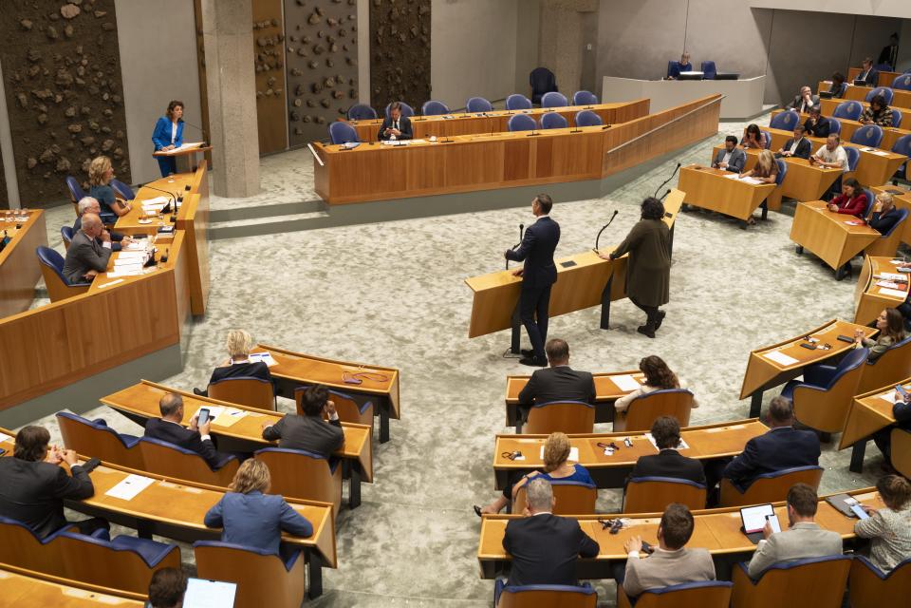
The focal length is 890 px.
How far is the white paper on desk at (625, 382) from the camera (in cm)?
675.8
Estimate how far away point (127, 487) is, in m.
5.20
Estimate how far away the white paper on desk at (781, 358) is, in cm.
718.0
